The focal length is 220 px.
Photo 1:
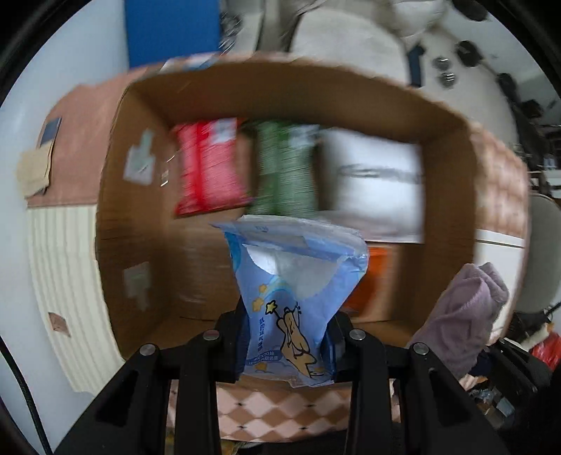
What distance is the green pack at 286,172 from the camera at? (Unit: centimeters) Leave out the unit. 18.8
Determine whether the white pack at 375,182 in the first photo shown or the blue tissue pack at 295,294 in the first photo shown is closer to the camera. blue tissue pack
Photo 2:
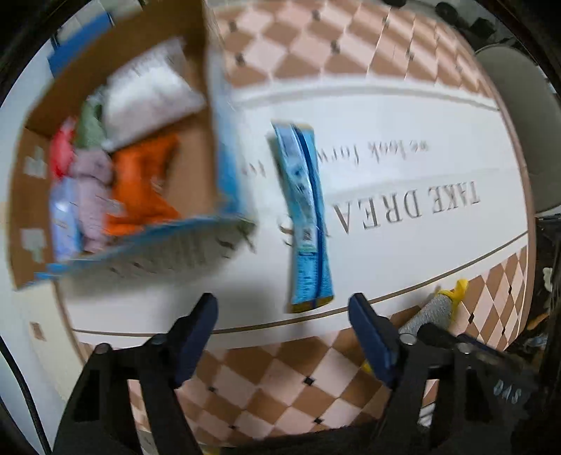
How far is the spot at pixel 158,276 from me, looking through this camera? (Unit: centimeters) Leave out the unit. 21.2
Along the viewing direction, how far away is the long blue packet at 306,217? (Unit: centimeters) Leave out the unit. 17.9
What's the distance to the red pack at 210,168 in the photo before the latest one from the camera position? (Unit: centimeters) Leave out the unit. 19.0
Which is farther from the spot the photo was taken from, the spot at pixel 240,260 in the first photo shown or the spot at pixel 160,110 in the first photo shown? spot at pixel 160,110 in the first photo shown
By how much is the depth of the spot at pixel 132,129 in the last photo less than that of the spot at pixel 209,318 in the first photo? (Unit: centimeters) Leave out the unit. 8.4
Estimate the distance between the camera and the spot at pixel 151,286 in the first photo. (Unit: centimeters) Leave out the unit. 20.4
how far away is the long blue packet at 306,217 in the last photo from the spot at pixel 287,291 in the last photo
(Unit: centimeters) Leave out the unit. 7.8
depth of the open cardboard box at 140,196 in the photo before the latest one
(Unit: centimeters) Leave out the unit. 18.2
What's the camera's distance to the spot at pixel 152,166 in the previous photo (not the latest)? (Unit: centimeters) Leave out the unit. 19.2
